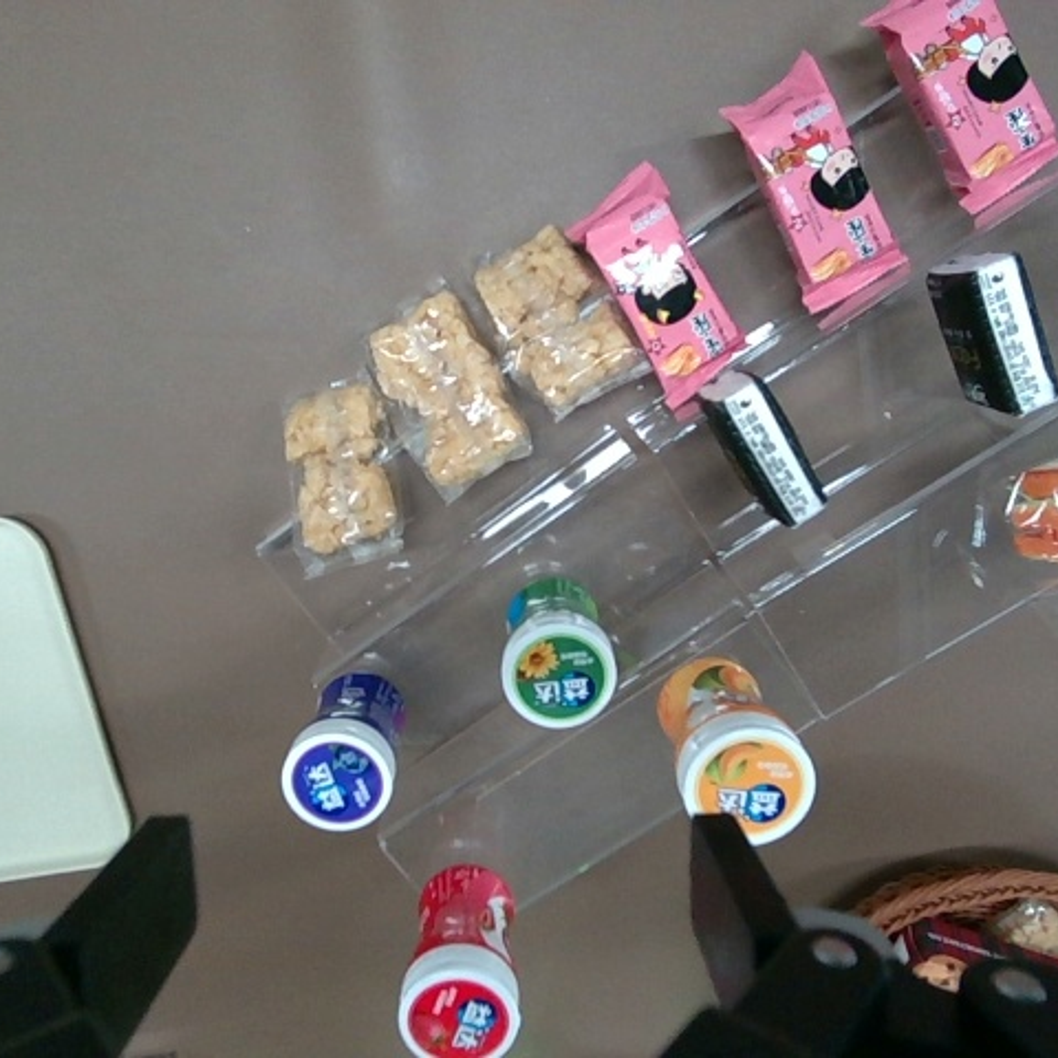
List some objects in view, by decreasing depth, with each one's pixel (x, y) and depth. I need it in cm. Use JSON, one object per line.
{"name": "pink snack package", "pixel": [688, 336], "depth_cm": 46.9}
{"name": "pink snack package", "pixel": [814, 184], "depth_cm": 44.9}
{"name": "black rectangular package", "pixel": [743, 415], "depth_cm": 40.3}

